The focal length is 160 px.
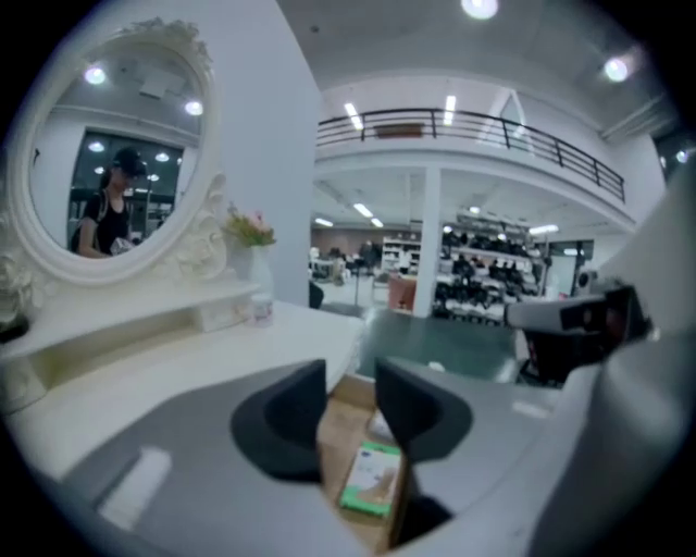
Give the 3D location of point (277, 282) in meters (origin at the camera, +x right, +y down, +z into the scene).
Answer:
(-0.309, 0.006, 0.689)

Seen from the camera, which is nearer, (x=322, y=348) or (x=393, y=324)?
(x=322, y=348)

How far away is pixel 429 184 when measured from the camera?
6.885 ft

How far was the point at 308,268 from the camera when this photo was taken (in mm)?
951

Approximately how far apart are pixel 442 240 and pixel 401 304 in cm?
123.6

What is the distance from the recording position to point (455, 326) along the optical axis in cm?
215.3

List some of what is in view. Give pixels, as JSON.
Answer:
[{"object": "green box", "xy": [374, 479]}]

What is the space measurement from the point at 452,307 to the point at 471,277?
543 mm

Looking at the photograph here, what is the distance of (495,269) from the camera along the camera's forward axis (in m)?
2.032

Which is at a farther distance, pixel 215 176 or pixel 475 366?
pixel 475 366

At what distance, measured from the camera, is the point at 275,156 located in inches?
21.67

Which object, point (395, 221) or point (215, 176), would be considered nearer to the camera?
point (215, 176)

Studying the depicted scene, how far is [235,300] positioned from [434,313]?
2.746 m

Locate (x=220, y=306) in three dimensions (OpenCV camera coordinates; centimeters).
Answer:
(-29.9, 5.9, 32.5)

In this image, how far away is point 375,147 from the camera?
7.011ft

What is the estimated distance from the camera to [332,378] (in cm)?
25.3

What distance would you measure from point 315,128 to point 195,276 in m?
1.053

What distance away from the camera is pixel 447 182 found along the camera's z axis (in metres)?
2.463
